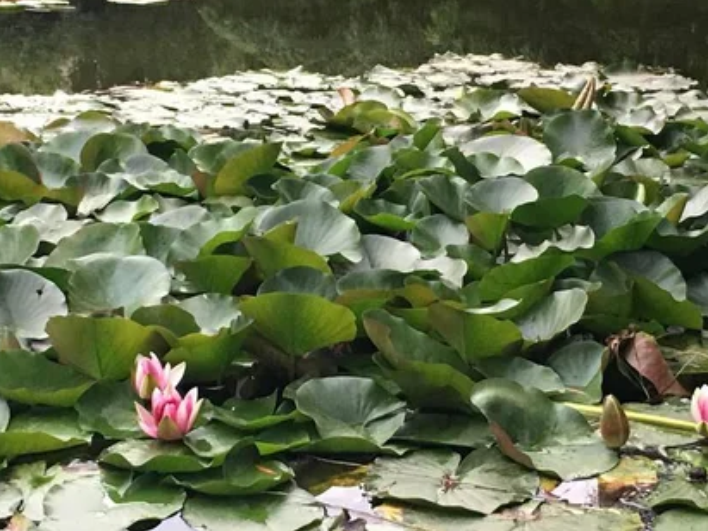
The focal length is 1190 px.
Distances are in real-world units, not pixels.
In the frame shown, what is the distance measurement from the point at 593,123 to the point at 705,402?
1.23m

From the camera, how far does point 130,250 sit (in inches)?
84.6

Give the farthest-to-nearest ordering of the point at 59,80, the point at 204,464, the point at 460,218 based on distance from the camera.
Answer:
the point at 59,80
the point at 460,218
the point at 204,464

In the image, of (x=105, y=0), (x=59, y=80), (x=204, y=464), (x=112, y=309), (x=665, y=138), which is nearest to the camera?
(x=204, y=464)

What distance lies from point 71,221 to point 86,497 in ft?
3.13

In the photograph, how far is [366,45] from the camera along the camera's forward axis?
5697mm

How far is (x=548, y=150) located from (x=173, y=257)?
3.15 ft

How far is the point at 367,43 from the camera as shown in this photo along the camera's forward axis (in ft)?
18.9

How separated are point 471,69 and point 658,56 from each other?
1.49 m

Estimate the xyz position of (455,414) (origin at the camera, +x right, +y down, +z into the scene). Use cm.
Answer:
(15, 22, 178)

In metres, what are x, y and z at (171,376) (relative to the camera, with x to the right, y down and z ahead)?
(-0.26, 0.16, 1.69)

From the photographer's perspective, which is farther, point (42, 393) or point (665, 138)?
point (665, 138)

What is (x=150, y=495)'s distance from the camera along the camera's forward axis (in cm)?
158

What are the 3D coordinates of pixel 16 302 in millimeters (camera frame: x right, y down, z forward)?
(-551, 60, 1959)

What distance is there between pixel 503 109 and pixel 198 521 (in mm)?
2119

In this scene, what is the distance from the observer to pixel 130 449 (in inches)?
65.2

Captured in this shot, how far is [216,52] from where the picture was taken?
534cm

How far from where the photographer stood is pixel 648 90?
404 cm

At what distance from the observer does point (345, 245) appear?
2.14m

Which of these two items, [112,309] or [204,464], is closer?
[204,464]

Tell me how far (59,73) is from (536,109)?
2169 mm

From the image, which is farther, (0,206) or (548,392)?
(0,206)

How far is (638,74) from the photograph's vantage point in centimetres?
426
